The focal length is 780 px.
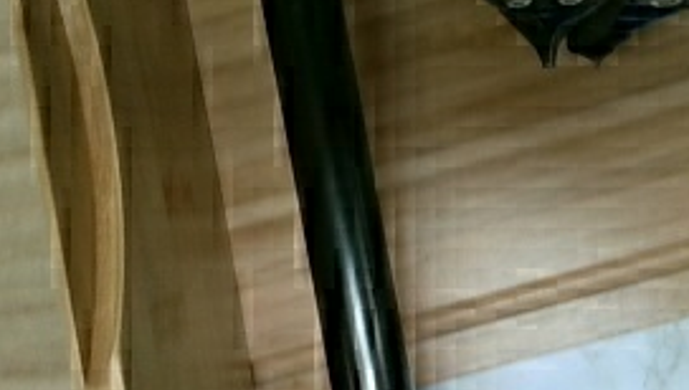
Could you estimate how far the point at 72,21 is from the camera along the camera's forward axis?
20.2cm

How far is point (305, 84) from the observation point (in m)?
0.210

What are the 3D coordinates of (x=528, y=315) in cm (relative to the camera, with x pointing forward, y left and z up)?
(25.3, -6.0, -4.0)

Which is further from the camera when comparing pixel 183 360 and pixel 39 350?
pixel 39 350

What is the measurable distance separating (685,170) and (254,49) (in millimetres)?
150

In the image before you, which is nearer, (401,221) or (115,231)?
(115,231)

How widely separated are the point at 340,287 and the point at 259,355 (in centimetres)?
7.6

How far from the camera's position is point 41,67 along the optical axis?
0.193 meters

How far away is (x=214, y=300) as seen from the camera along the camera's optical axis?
0.814 ft

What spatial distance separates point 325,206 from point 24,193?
128 mm

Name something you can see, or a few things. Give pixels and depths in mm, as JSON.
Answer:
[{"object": "handle", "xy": [330, 219], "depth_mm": 207}]

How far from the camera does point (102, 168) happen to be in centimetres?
19.8

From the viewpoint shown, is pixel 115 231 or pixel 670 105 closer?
pixel 115 231

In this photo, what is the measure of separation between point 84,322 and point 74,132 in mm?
46

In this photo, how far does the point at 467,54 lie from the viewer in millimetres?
259

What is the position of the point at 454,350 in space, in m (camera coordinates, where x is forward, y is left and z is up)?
(0.257, -0.037, -0.052)

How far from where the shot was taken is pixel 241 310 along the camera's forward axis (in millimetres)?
271

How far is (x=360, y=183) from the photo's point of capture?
0.210 metres
